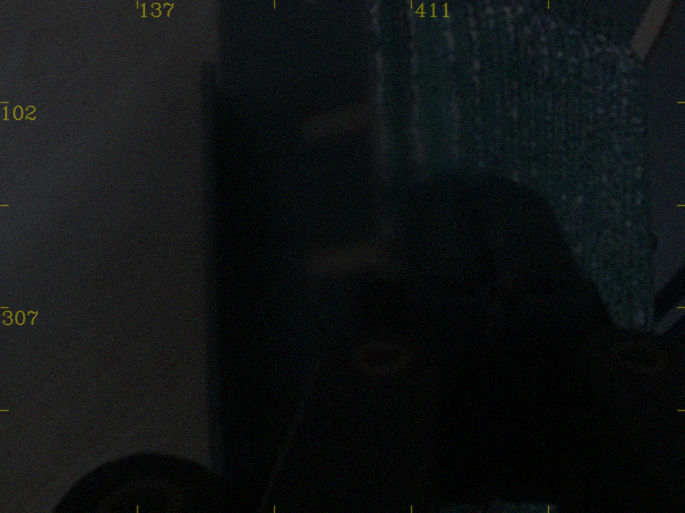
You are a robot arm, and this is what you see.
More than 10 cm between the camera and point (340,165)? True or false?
true
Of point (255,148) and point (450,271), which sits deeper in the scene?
point (255,148)
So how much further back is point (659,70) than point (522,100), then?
approximately 7.5 cm
